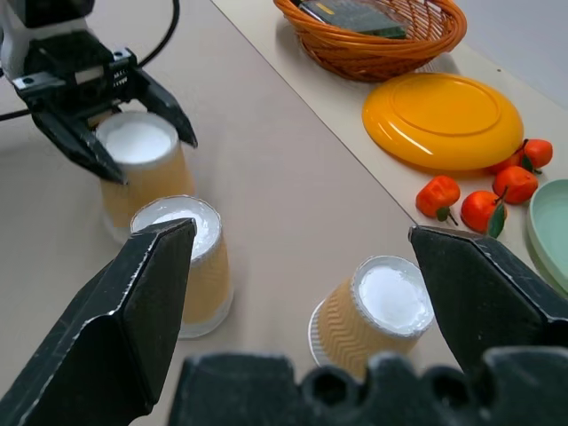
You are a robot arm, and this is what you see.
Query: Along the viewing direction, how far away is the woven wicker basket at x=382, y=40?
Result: Its depth is about 429 mm.
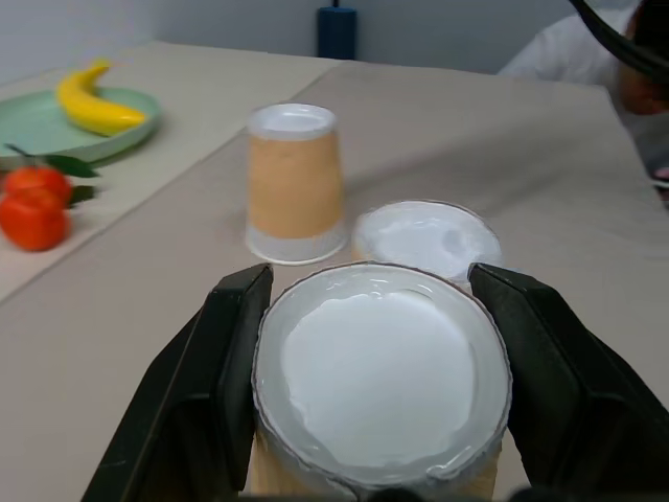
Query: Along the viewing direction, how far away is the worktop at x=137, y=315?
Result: Its depth is about 228 mm.
